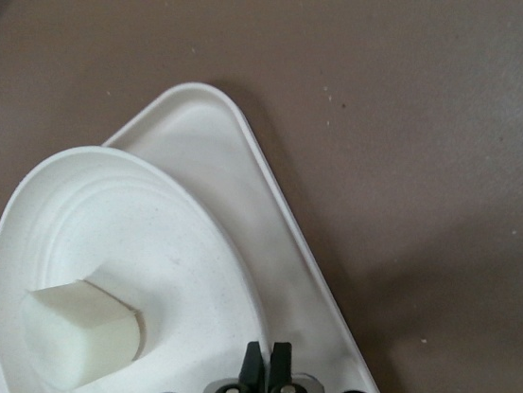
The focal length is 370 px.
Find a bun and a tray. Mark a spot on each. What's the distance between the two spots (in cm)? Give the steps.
Bun: at (78, 331), depth: about 16.6 cm
Tray: at (271, 217), depth: about 18.1 cm
Gap across the image: about 10.2 cm
Depth gap = 18.1 - 16.6 = 1.5 cm
Straight-line distance = sqrt(gap across the image^2 + depth gap^2) = sqrt(10.2^2 + 1.5^2) = 10.3 cm
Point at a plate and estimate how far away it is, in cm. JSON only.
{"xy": [177, 237], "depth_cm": 17.2}
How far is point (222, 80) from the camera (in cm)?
18.6
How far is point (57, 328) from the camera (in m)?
0.169
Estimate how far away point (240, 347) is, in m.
0.169
